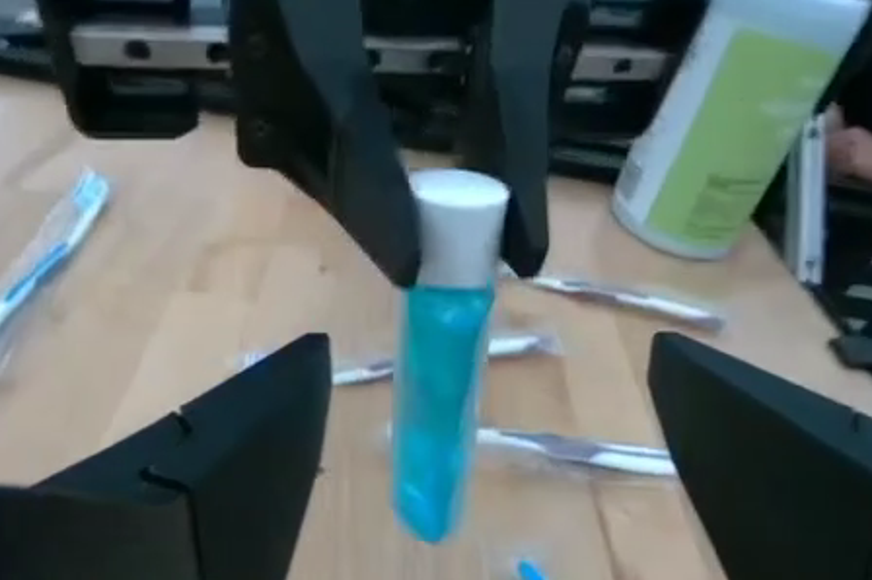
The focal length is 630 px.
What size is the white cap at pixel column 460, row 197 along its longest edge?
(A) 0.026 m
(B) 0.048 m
(A) 0.026 m
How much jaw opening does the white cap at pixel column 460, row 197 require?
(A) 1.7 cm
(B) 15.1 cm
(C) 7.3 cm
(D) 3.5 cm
(A) 1.7 cm
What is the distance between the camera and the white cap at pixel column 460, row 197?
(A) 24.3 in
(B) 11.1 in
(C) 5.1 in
(C) 5.1 in
